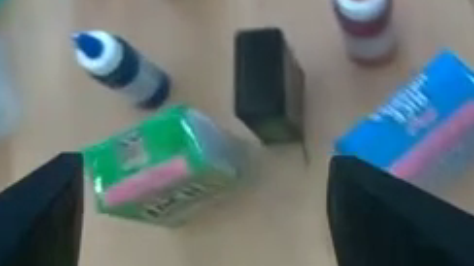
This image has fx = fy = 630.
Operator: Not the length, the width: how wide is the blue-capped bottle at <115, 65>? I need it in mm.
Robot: ~32 mm
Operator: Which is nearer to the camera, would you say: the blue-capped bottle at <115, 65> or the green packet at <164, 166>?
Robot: the green packet
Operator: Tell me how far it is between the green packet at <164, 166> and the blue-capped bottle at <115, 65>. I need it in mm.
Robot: ~101 mm
